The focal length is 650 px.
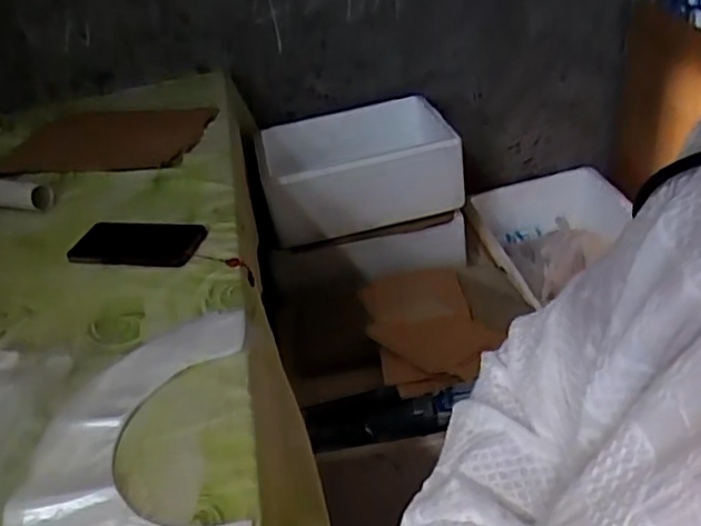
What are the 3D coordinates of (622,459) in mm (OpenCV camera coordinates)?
(104, 75, 248)

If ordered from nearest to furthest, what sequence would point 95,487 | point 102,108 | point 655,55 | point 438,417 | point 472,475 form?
point 472,475 < point 95,487 < point 438,417 < point 102,108 < point 655,55

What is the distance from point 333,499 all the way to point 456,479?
754 mm

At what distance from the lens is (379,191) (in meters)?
1.267

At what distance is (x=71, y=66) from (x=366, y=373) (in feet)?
2.524

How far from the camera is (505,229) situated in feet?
5.642

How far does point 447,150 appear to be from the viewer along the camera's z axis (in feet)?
4.219

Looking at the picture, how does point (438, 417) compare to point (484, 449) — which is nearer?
point (484, 449)

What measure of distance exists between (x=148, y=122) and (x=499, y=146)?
0.912m

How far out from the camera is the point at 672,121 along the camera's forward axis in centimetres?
141.0

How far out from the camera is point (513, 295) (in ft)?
3.859

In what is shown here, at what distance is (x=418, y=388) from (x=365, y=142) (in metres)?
0.660

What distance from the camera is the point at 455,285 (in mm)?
1200

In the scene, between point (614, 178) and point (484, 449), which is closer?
point (484, 449)

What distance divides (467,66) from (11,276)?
44.42 inches

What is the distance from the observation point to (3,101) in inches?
50.78

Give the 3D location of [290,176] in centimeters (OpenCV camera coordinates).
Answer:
(-11.3, -16.5, 123.1)

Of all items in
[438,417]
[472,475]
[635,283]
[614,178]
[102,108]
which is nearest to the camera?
[635,283]

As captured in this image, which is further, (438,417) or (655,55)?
(655,55)

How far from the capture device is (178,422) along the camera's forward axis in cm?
58.2

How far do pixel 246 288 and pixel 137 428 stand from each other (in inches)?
9.01

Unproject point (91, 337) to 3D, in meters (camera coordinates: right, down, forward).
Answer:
(-0.273, 0.079, 0.687)

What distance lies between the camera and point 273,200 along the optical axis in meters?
1.207
